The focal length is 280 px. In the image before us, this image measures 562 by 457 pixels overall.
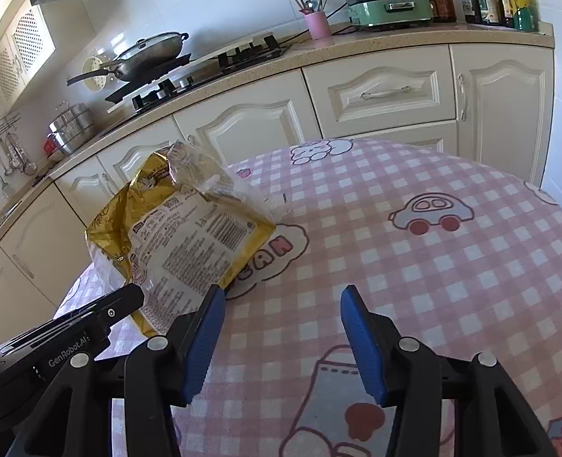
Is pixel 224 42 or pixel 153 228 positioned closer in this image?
pixel 153 228

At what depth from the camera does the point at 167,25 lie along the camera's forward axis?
97.9 cm

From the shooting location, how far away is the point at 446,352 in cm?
12.2

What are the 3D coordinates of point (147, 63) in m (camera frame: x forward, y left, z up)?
(0.834, 0.511, 0.626)

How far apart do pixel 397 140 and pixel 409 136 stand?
0.037 m

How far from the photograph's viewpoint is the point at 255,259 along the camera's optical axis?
23.0cm

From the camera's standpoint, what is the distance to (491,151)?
25.98 inches

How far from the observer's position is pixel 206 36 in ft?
3.331

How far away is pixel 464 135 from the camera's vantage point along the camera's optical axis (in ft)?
2.133

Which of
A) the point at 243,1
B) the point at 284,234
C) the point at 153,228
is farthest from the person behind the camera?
the point at 243,1

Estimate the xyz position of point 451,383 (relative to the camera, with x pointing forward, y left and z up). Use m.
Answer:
(0.062, -0.051, -0.046)

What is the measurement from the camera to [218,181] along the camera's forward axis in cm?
19.6

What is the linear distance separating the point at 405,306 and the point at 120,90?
43.91 inches

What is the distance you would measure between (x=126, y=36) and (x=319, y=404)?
1612mm

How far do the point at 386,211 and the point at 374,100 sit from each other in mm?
555

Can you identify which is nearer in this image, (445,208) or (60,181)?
(445,208)

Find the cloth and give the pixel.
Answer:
(462, 270)

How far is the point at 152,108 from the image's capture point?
76.4 centimetres
